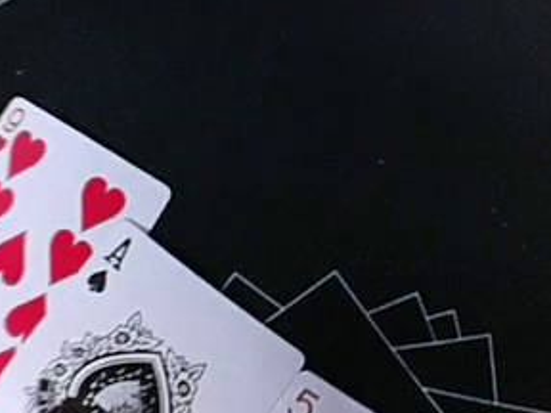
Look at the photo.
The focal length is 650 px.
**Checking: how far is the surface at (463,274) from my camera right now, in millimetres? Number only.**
161

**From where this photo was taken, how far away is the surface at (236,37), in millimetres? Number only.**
186

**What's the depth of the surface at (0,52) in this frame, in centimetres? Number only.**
19.4

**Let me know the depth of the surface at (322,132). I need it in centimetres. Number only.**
17.5

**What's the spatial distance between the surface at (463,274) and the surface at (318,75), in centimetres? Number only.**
6.8

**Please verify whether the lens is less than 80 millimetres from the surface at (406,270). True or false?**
False.

